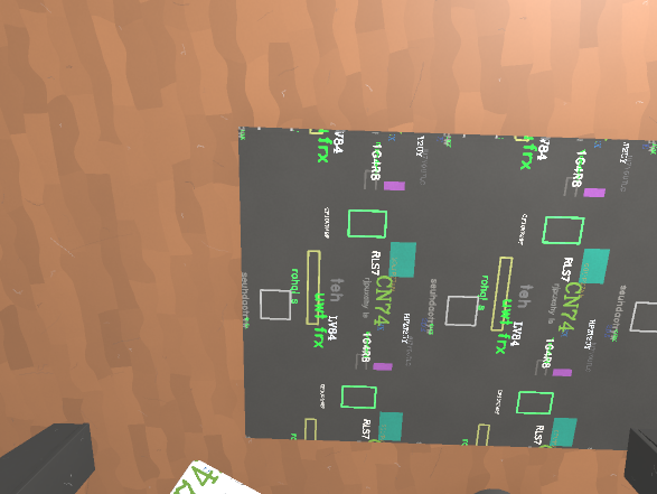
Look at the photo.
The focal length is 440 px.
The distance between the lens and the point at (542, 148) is 0.16 meters.
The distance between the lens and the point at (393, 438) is 0.19 meters.
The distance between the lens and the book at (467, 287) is 0.17 meters.
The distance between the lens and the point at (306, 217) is 0.17 meters.
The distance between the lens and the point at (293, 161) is 0.16 meters.
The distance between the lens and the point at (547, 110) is 0.16 meters.
